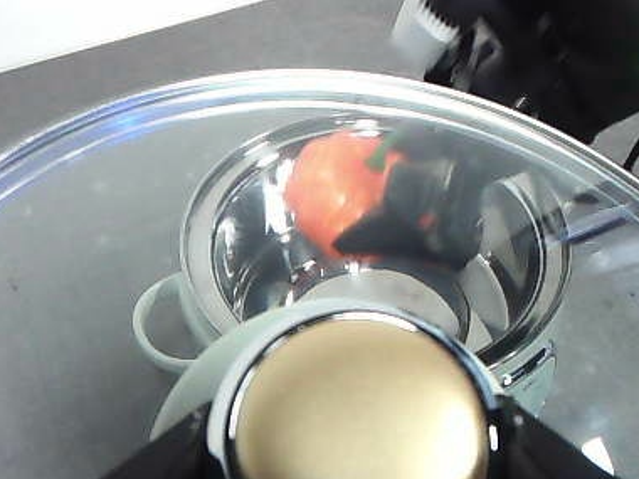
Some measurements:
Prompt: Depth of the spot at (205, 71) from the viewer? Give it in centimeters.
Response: 81.7

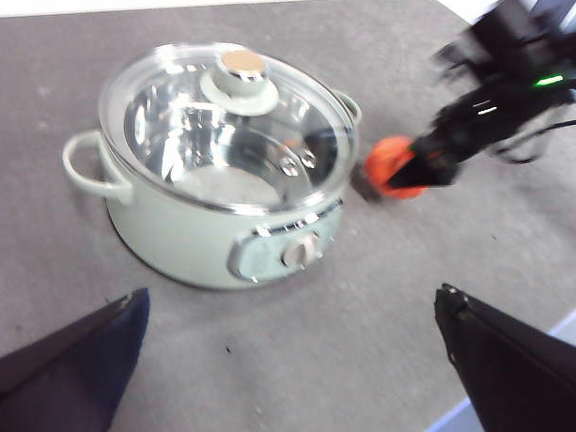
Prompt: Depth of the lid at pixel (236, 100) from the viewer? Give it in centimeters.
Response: 36.9

